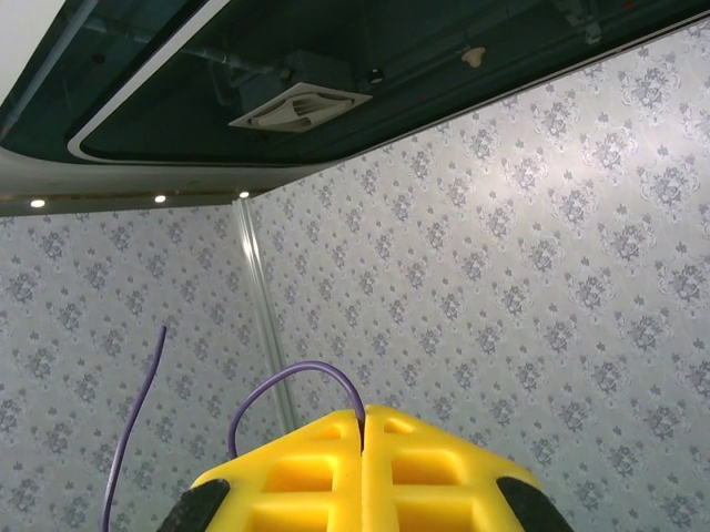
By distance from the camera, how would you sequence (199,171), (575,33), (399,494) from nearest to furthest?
(399,494)
(575,33)
(199,171)

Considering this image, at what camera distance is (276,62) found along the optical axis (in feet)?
10.46

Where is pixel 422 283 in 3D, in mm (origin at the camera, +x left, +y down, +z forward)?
(-123, 31, 812)

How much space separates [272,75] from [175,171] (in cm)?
138.7

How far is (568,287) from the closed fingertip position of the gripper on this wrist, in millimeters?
649

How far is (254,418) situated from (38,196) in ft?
13.33

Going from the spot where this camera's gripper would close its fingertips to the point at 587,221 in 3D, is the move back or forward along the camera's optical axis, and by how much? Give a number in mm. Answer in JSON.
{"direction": "forward", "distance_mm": 536}

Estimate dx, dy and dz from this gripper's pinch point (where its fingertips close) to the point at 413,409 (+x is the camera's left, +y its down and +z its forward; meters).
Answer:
(-0.112, 0.251, 0.771)

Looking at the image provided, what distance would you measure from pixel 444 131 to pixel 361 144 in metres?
3.73

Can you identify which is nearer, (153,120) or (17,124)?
(17,124)

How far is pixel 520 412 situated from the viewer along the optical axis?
28.76 inches

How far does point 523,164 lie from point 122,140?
3719 mm

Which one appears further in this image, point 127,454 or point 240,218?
point 240,218

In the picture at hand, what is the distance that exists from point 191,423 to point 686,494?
85.8cm

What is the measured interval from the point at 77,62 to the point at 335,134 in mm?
2218

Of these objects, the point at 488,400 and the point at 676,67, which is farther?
the point at 488,400

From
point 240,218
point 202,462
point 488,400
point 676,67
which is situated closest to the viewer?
point 676,67

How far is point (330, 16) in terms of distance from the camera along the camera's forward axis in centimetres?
291.2

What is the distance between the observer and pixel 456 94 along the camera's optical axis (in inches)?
151.47

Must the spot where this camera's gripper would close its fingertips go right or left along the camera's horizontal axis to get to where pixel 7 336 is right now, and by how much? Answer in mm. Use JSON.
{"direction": "left", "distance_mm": 563}

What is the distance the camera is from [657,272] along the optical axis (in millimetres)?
584

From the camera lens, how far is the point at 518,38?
3368 mm

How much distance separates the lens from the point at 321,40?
311.5cm

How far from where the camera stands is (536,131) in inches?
25.72

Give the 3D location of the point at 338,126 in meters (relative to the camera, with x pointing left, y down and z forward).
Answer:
(0.170, -1.347, 4.171)

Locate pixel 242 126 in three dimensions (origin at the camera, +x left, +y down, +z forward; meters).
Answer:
(0.980, -1.201, 3.710)

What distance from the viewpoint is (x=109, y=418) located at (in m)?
0.78
